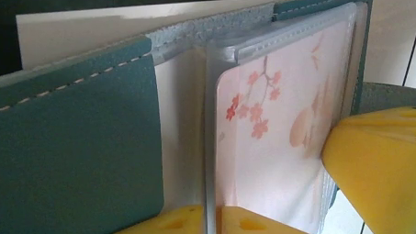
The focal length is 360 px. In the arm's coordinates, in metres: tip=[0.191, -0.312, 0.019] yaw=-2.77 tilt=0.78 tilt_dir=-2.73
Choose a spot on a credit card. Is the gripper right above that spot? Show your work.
Credit card: at (282, 107)
Spot straight below the gripper: (193, 209)
Error right in the picture ≈ 0.030 m
Error up in the picture ≈ 0.023 m
Picture right, in the arm's axes = (cos(yaw), sin(yaw)) = (cos(-2.77), sin(-2.77)) = (-0.932, -0.363)
Picture up, in the arm's axes = (-sin(yaw), cos(yaw)) = (0.363, -0.932)
Move = error right * picture right + error up * picture up = 0.030 * (-0.932, -0.363) + 0.023 * (0.363, -0.932) = (-0.020, -0.032) m
Goal = tip + move = (0.191, -0.312) + (-0.020, -0.032) = (0.171, -0.344) m
Length of the move = sqrt((-0.020)^2 + (-0.032)^2) = 0.038 m
Lined up (within 0.02 m)? 0.038 >= 0.02, so no
